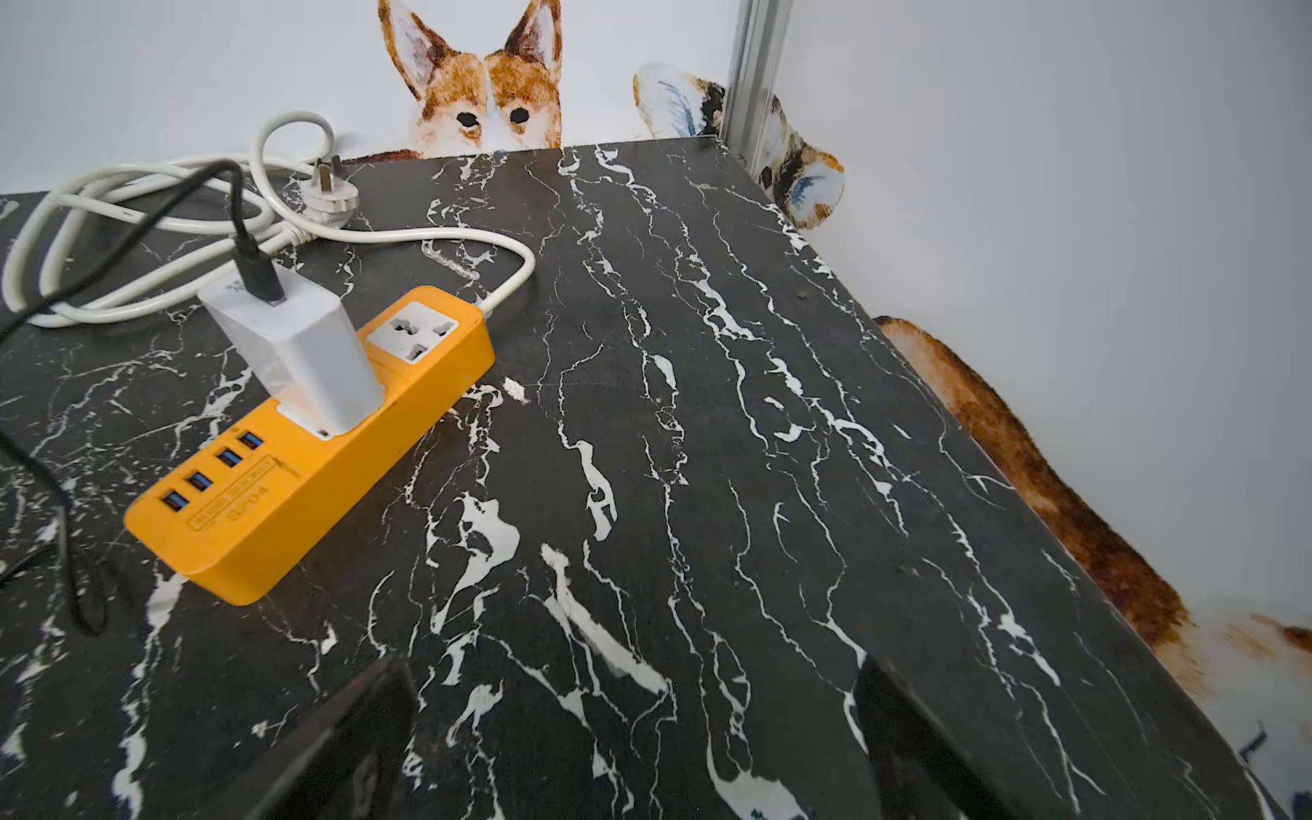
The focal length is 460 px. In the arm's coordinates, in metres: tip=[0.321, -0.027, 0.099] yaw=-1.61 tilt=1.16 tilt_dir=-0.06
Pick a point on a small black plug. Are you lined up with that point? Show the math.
Small black plug: pixel (257, 271)
Going straight down, the gripper lands at: (630, 742)
Error right in the image ≈ -0.138 m
Error up in the image ≈ 0.120 m
Image right, in the arm's axes = (cos(yaw), sin(yaw)) = (cos(-1.61), sin(-1.61)) = (-0.039, -0.999)
Image up, in the arm's axes = (-sin(yaw), cos(yaw)) = (0.999, -0.039)
Move = error right × image right + error up × image up = -0.138 × (-0.039, -0.999) + 0.120 × (0.999, -0.039) = (0.125, 0.133) m
Goal = tip + move = (0.321, -0.027) + (0.125, 0.133) = (0.446, 0.106) m
Distance to move = √(0.125² + 0.133²) = 0.183 m
Lined up (within 0.02 m)? 0.183 ≥ 0.02, so no
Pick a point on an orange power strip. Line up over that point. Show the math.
Orange power strip: pixel (234, 516)
Going straight down, the gripper lands at: (630, 742)
Error right in the image ≈ -0.153 m
Error up in the image ≈ 0.062 m
Image right, in the arm's axes = (cos(yaw), sin(yaw)) = (cos(-1.61), sin(-1.61)) = (-0.039, -0.999)
Image up, in the arm's axes = (-sin(yaw), cos(yaw)) = (0.999, -0.039)
Move = error right × image right + error up × image up = -0.153 × (-0.039, -0.999) + 0.062 × (0.999, -0.039) = (0.068, 0.150) m
Goal = tip + move = (0.321, -0.027) + (0.068, 0.150) = (0.389, 0.123) m
Distance to move = √(0.068² + 0.150²) = 0.165 m
Lined up to begin with (within 0.02 m)? 0.165 ≥ 0.02, so no
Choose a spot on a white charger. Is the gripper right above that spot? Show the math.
White charger: pixel (298, 343)
Going straight down, the gripper lands at: (630, 742)
Error right in the image ≈ -0.124 m
Error up in the image ≈ 0.103 m
Image right, in the arm's axes = (cos(yaw), sin(yaw)) = (cos(-1.61), sin(-1.61)) = (-0.039, -0.999)
Image up, in the arm's axes = (-sin(yaw), cos(yaw)) = (0.999, -0.039)
Move = error right × image right + error up × image up = -0.124 × (-0.039, -0.999) + 0.103 × (0.999, -0.039) = (0.108, 0.120) m
Goal = tip + move = (0.321, -0.027) + (0.108, 0.120) = (0.429, 0.093) m
Distance to move = √(0.108² + 0.120²) = 0.161 m
Lined up (within 0.02 m)? 0.161 ≥ 0.02, so no
